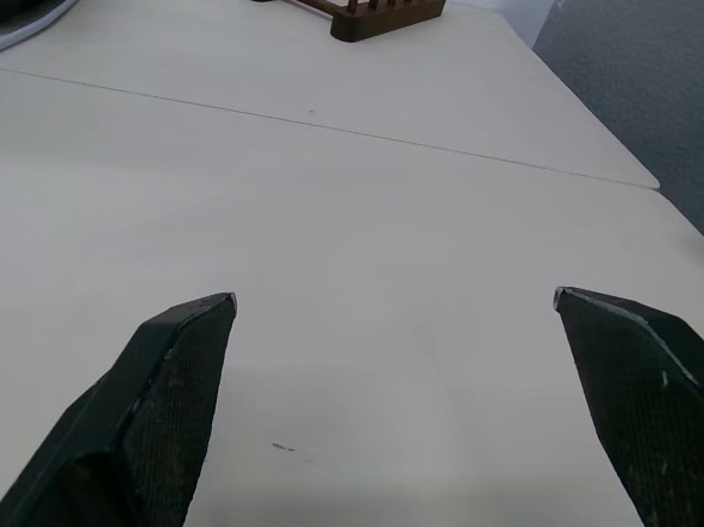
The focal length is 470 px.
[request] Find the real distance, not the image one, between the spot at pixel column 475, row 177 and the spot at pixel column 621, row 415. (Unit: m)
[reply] around 0.199 m
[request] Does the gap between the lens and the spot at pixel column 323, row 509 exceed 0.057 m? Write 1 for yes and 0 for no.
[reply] 1
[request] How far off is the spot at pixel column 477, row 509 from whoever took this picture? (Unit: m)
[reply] around 0.121 m
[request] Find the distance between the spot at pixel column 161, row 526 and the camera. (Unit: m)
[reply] around 0.066 m
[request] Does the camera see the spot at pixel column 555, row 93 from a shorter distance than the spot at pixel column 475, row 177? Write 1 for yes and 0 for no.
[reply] 0
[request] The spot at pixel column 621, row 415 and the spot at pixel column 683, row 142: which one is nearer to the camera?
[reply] the spot at pixel column 621, row 415
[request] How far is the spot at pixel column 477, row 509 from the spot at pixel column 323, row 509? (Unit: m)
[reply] around 0.041 m
